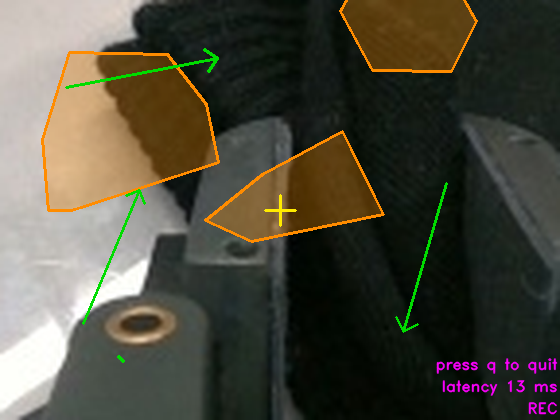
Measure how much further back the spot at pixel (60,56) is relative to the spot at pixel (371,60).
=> 34 mm
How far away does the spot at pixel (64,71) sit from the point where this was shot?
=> 133 mm
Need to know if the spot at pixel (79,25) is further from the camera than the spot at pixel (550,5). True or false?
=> true
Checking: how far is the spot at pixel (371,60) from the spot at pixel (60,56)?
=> 57 mm
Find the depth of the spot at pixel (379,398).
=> 99 mm
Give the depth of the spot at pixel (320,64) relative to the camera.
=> 104 mm
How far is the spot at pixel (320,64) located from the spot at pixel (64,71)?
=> 49 mm
